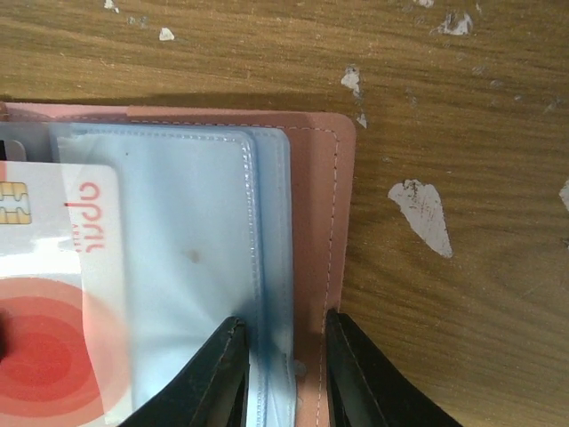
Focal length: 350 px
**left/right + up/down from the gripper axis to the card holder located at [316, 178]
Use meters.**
right 0.007 and up 0.041

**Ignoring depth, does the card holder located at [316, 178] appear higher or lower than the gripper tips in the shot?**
higher

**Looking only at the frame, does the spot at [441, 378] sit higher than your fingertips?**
no

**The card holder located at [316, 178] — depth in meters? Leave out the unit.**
0.088

